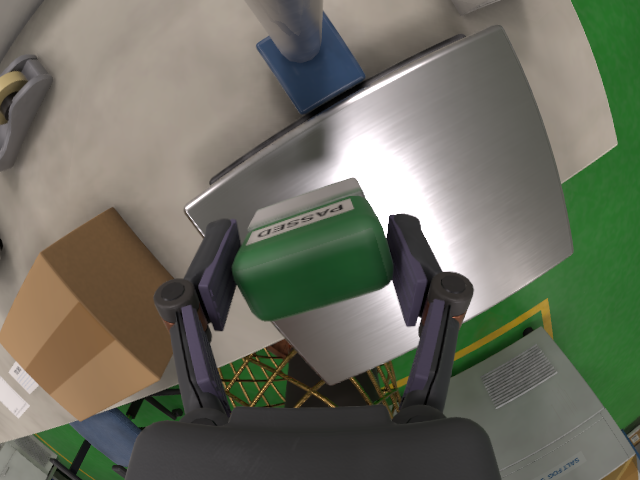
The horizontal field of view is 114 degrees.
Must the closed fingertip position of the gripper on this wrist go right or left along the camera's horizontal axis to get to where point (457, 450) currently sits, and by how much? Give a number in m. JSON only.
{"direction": "right", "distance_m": 0.027}

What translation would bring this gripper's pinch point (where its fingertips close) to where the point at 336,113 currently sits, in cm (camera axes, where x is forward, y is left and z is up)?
(7.8, -1.4, 9.4)

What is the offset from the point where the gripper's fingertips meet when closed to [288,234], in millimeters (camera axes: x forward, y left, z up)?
(-17, 9, 7)

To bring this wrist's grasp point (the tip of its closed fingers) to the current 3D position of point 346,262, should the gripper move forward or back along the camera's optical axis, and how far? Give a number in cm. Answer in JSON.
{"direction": "back", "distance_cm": 2.4}

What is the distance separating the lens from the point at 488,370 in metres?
1.27

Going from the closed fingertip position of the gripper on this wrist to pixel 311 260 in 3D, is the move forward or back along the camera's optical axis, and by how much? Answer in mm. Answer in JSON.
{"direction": "back", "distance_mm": 25}

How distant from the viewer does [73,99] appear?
0.884 feet

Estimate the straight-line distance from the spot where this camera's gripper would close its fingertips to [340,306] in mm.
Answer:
152

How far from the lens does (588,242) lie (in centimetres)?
116.4

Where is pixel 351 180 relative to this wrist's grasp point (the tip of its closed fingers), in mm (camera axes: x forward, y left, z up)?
(26, -19, 36)

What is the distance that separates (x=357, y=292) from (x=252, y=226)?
0.06 metres

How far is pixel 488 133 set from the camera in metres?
0.22

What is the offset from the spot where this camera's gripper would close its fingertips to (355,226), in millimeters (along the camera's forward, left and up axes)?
(-26, -15, 10)

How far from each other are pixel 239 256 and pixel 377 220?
2.07 inches

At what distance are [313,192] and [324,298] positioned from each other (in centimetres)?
6.7

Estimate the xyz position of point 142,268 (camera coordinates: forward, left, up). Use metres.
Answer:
(0.316, 0.194, -0.031)

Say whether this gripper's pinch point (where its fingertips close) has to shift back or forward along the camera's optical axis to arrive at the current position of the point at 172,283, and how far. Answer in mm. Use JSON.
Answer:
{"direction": "back", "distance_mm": 36}

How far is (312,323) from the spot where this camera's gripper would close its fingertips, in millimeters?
164

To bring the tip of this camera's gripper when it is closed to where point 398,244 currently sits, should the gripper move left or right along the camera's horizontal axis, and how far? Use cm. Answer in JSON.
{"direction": "right", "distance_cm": 3.3}

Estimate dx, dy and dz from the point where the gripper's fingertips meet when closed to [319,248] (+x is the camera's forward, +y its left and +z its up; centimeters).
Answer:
(-2.6, -0.3, 0.2)
